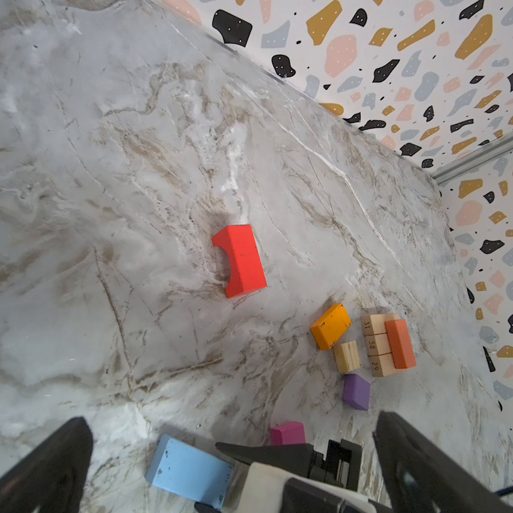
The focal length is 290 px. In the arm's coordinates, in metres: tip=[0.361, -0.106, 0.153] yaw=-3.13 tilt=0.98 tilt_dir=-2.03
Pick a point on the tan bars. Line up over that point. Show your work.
Tan bars: pixel (375, 344)
Going straight down, the gripper lands at: (120, 411)
Error right in the image: about 0.314 m
Error up in the image: about 0.061 m
Image right, in the arm's axes = (cos(yaw), sin(yaw)) = (cos(-3.13), sin(-3.13)) = (-1.000, -0.012)
Image up, in the arm's axes = (-sin(yaw), cos(yaw)) = (0.012, -1.000)
Move = error right * image right + error up * image up = 0.314 * (-1.000, -0.012) + 0.061 * (0.012, -1.000) = (-0.313, -0.065) m
Target = tip + move = (0.361, -0.106) + (-0.313, -0.065) = (0.048, -0.171) m
Distance to move = sqrt((-0.313)^2 + (-0.065)^2) = 0.320 m
Lined up to begin with (within 0.02 m)? 0.320 >= 0.02, so no
